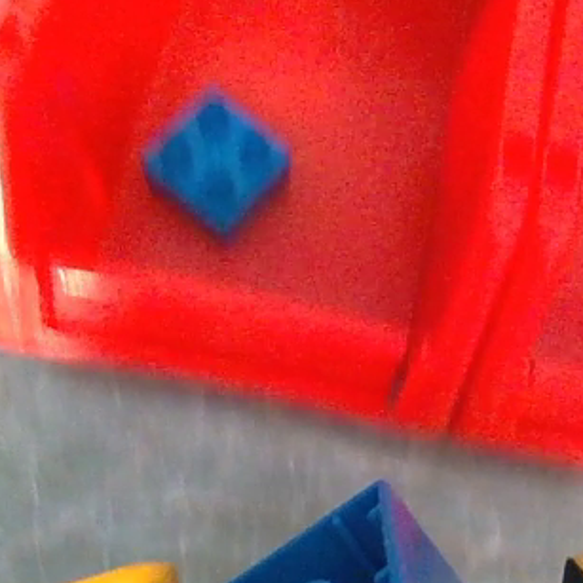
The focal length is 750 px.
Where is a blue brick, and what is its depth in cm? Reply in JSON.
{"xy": [213, 162], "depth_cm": 21.5}
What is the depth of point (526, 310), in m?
0.17
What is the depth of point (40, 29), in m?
0.16
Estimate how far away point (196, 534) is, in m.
0.21
